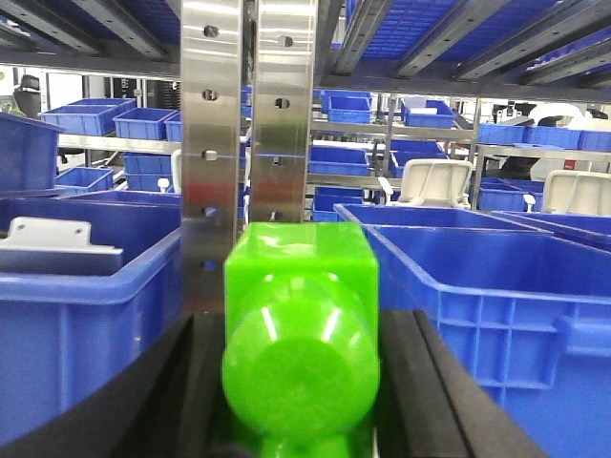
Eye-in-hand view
What is the depth value of the spot at (518,263)?
a) 1698mm
b) 1145mm
c) 772mm
d) 521mm
c
Of the spot at (580,212) and the spot at (273,310), which lies nearer to the camera?
a) the spot at (580,212)
b) the spot at (273,310)
b
Determine the distance from the spot at (580,212) to the spot at (117,207).
a) 2531mm
b) 4997mm
a
distance camera the spot at (117,207)
a) 376mm
b) 774mm
c) 183mm
b
Tell me the distance from the viewpoint to the spot at (99,267).
a) 339mm
b) 515mm
a
Tell me the distance between the spot at (518,263) and the spot at (325,265).
a) 373mm
b) 769mm
c) 181mm
d) 1583mm
b
